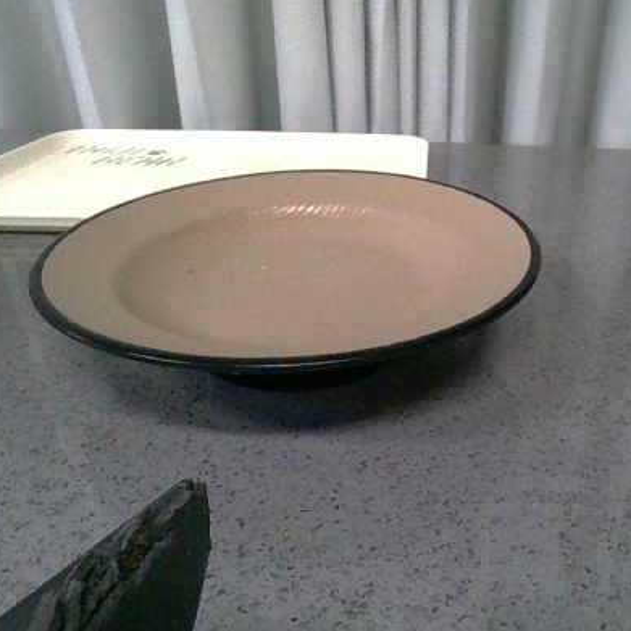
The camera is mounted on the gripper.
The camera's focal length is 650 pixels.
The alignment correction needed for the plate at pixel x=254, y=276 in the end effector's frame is 0.088 metres to the left and 0.064 metres down.
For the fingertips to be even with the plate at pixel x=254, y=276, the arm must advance 0.240 metres.
